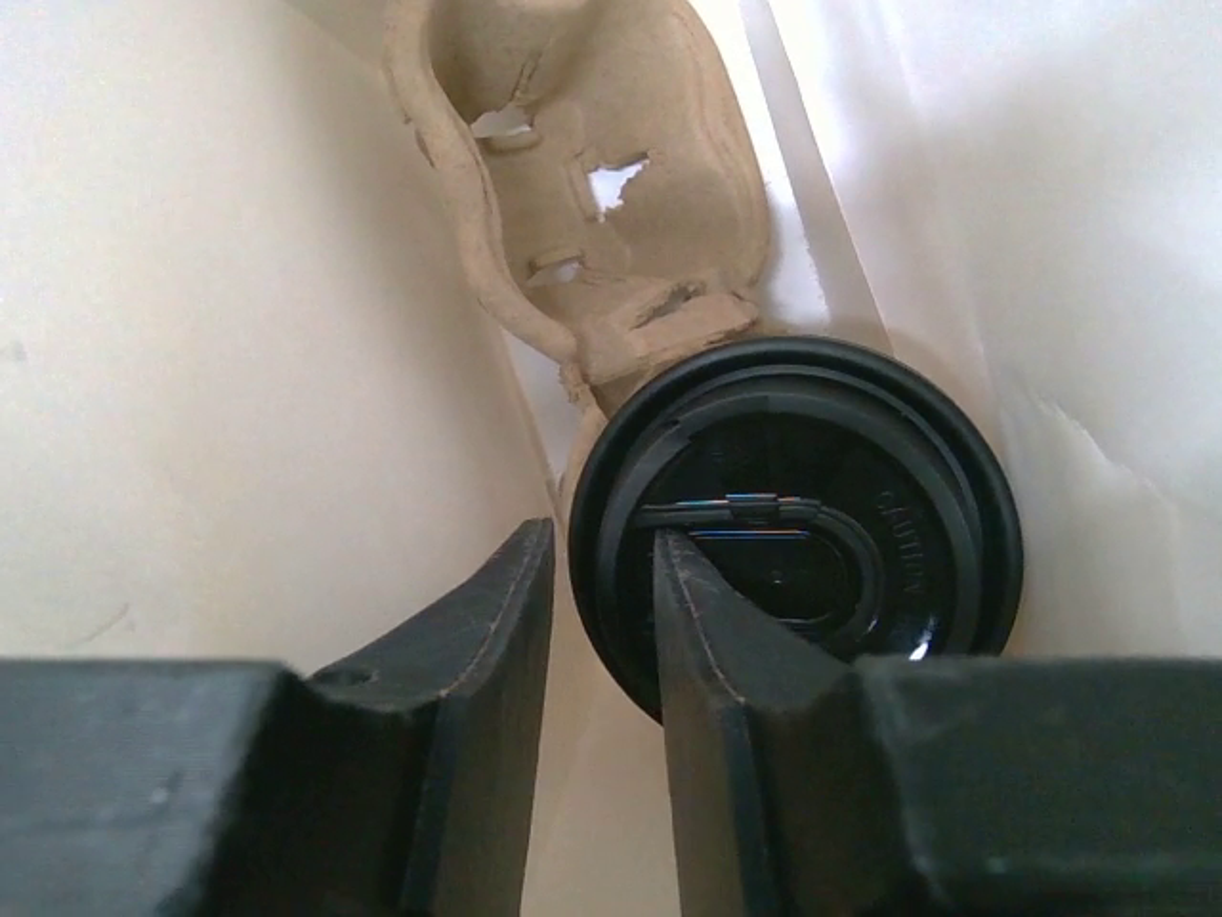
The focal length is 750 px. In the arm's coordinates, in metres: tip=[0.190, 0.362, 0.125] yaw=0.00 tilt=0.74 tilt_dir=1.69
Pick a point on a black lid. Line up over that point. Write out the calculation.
Black lid: pixel (846, 497)
Spot straight below the gripper: (600, 547)
Gap right in the picture ≈ 0.047 m
Gap up in the picture ≈ 0.012 m
Picture right, in the arm's axes = (cos(yaw), sin(yaw)) = (cos(0.00), sin(0.00)) = (1.000, 0.000)
Picture up, in the arm's axes = (-sin(yaw), cos(yaw)) = (0.000, 1.000)
Move = gap right × picture right + gap up × picture up = 0.047 × (1.000, 0.000) + 0.012 × (0.000, 1.000) = (0.047, 0.012) m
Goal = tip + move = (0.190, 0.362) + (0.047, 0.012) = (0.237, 0.374) m
Distance to move = √(0.047² + 0.012²) = 0.049 m
Lined up already (within 0.02 m)? 0.049 ≥ 0.02, so no
